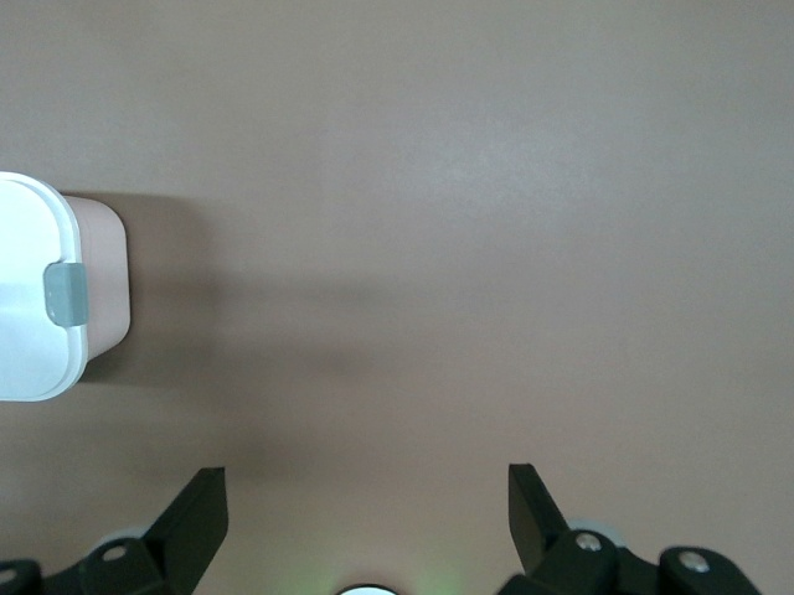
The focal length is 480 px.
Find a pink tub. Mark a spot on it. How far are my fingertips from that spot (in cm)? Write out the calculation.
Where the fingertips would meet: pixel (368, 474), depth ≈ 16.4 cm
Pink tub: pixel (106, 285), depth ≈ 55.9 cm
Ahead = object depth - fingertip depth = 55.9 - 16.4 = 39.5 cm
Right of the fingertips ≈ -33.4 cm
Down from the fingertips ≈ -7.6 cm
Distance = √(ahead² + right² + down²) = √(39.5² + (-33.4)² + (-7.6)²) = 52.3 cm
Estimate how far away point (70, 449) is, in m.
0.68
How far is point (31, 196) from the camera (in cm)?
46.2
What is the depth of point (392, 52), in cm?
58.2
